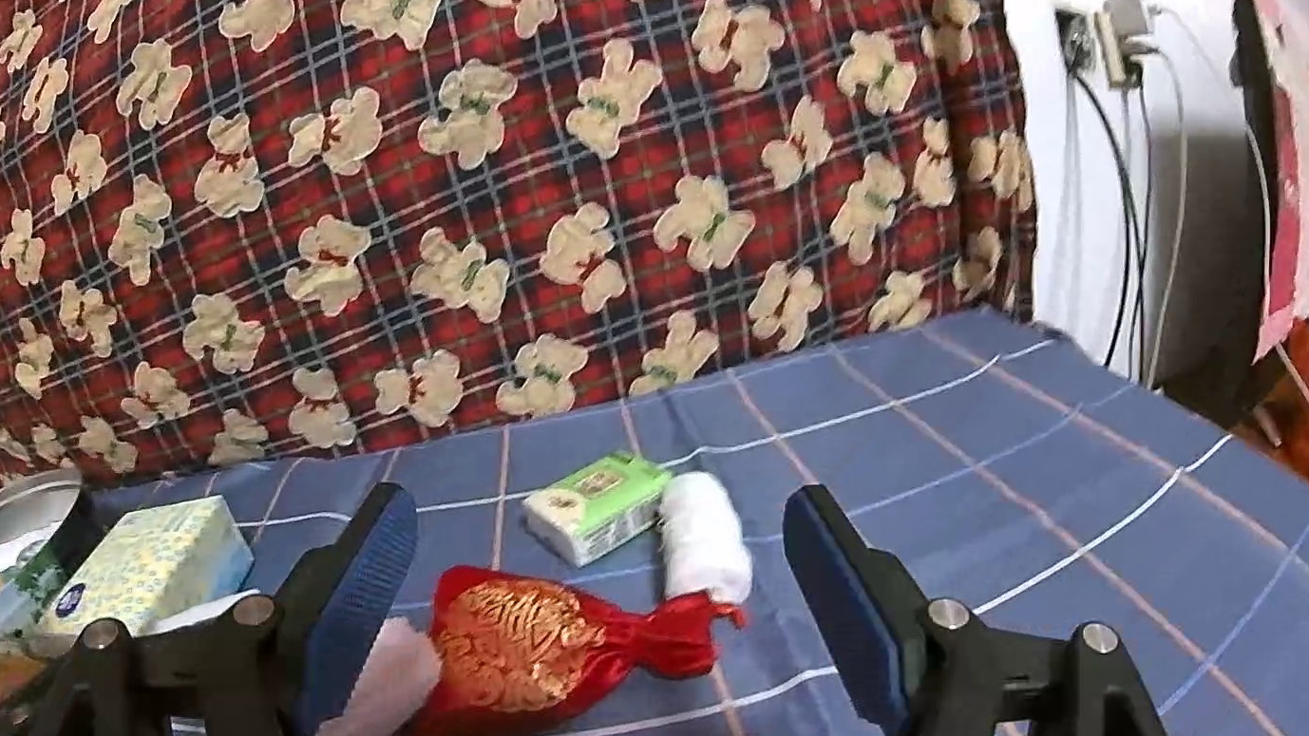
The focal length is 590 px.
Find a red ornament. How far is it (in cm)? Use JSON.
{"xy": [530, 652], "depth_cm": 19.1}
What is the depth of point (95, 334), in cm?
36.8
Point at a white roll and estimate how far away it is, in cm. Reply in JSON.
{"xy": [710, 558], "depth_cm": 22.7}
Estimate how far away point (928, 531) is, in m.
0.24
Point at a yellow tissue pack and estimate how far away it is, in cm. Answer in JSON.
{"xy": [171, 558], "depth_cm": 23.0}
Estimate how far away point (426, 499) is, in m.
0.36
